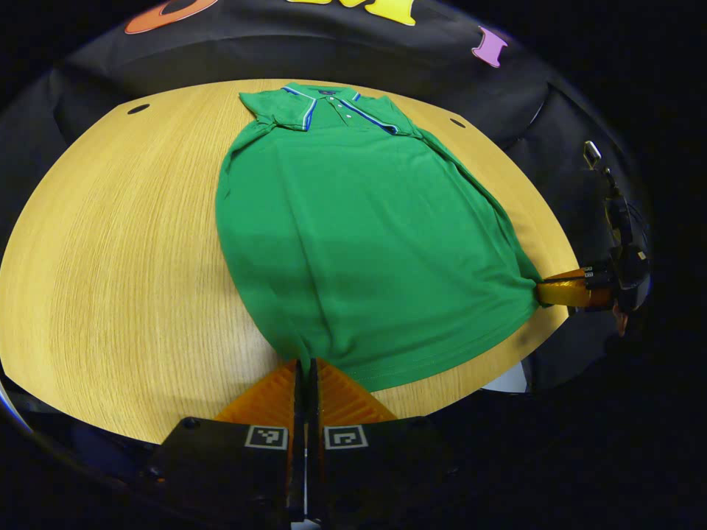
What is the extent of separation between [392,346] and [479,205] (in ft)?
0.802

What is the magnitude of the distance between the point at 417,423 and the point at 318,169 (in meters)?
0.243

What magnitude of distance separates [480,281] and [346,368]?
0.531 feet

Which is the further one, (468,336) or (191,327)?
(468,336)

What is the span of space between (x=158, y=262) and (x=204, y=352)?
87mm

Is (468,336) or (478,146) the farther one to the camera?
(478,146)

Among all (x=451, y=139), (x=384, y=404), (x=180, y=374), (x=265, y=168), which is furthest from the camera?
(x=451, y=139)

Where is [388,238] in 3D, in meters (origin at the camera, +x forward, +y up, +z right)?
(0.203, 0.026, 0.031)

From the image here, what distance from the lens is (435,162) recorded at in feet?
0.987

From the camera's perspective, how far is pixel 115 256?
118 millimetres

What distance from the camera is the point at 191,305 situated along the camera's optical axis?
0.130m

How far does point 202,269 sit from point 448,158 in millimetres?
367

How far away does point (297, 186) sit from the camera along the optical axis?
0.203m

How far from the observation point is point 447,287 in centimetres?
19.8

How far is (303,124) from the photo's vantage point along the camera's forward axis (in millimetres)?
254

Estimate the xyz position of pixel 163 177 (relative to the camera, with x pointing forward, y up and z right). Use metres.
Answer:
(0.166, 0.107, -0.189)

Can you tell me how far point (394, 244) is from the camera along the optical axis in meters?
0.203

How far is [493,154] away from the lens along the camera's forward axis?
1.540 ft

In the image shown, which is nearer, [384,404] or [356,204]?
[384,404]

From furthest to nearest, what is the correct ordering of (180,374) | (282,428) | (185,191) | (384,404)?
(185,191), (384,404), (180,374), (282,428)

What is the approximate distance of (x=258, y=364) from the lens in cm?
12.9

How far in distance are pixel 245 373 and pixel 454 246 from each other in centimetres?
22.1

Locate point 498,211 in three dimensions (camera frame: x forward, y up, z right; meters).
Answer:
(0.292, 0.087, 0.217)
